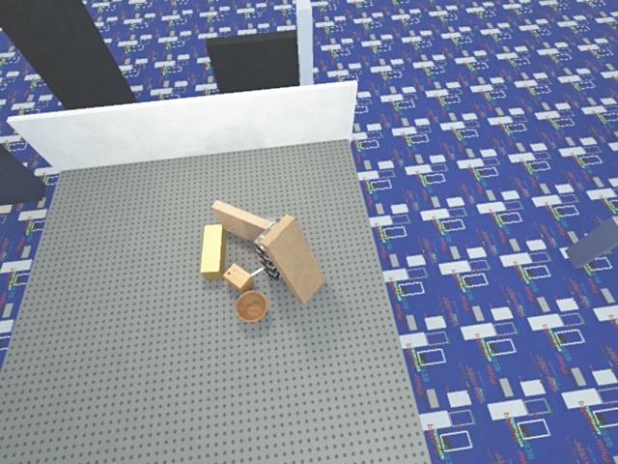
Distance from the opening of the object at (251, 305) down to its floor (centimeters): 3.9cm
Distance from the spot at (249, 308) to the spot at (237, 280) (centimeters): 8.9cm
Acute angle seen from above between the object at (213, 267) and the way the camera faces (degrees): 2°
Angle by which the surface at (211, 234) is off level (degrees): 0°
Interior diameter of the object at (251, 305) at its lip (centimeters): 8.0cm
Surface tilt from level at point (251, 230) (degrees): 90°
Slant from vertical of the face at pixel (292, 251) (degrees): 23°
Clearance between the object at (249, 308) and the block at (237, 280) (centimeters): 1.2cm
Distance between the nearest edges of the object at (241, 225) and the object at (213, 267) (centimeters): 1.1cm
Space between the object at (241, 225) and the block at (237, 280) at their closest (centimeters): 10.5cm
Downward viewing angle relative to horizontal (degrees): 60°
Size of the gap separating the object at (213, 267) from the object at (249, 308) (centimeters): 9.2cm
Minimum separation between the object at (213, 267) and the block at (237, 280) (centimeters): 1.6cm
